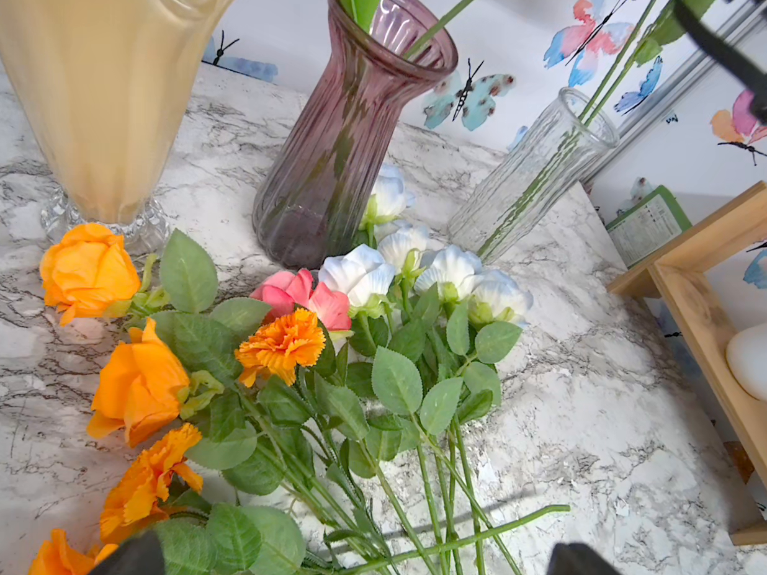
Operator: Which way in the frame, right or left, does the orange marigold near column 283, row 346 need to be nudged to align with the gripper?
1: left
2: right
Robot: 2
Operator: If the creamy yellow vase near column 102, row 18 is the reference, is the orange marigold closer to the camera or farther away?
1: farther
2: closer
Robot: 1
Operator: In this wrist-camera shot, is the purple vase near column 313, row 194 to the right or the left of the creamy yellow vase near column 102, row 18?
1: right
2: left
Robot: 1
Operator: The orange rose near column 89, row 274 is the goal; which way does the creamy yellow vase near column 102, row 18 move relative to the camera: farther or closer?
1: closer
2: farther
Robot: 2
Operator: what side of the gripper is the orange rose on, horizontally speaking, in this image?
1: left
2: right
Robot: 1
Operator: To steer the gripper away from the creamy yellow vase near column 102, row 18, which vertical direction in the image is correct?
1: down
2: up
Robot: 1
Operator: To end up at the creamy yellow vase near column 102, row 18, does the purple vase near column 313, row 194 have to move farther from the camera or closer to it?
1: closer
2: farther
Robot: 1
